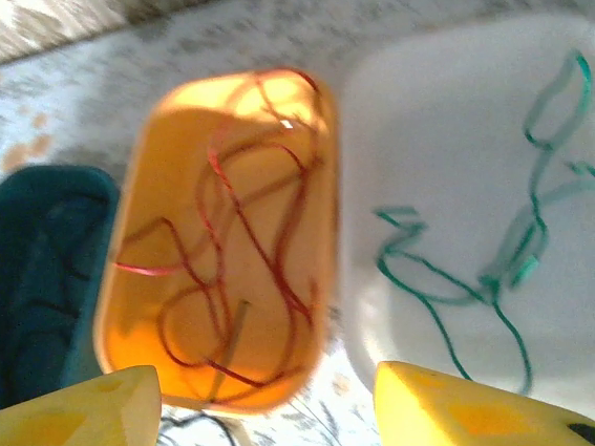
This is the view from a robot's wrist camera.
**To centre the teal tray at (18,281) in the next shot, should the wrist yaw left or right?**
left

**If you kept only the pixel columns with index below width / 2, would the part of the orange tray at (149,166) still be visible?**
yes

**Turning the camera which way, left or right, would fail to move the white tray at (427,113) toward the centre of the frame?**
left

